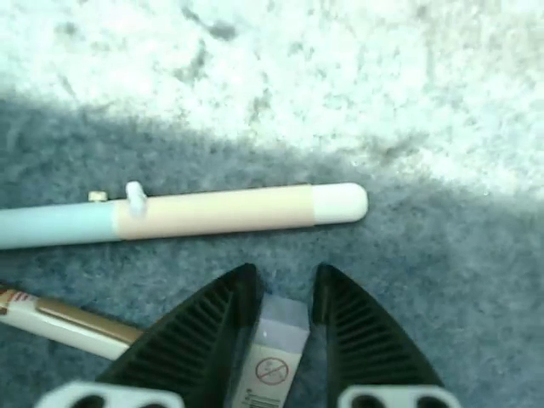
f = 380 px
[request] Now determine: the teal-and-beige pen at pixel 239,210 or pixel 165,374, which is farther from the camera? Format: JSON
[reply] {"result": "teal-and-beige pen at pixel 239,210"}
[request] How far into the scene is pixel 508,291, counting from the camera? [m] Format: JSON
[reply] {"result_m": 0.121}
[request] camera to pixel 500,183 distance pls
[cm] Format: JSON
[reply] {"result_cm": 11.2}
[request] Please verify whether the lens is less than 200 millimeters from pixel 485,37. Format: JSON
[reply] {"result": true}
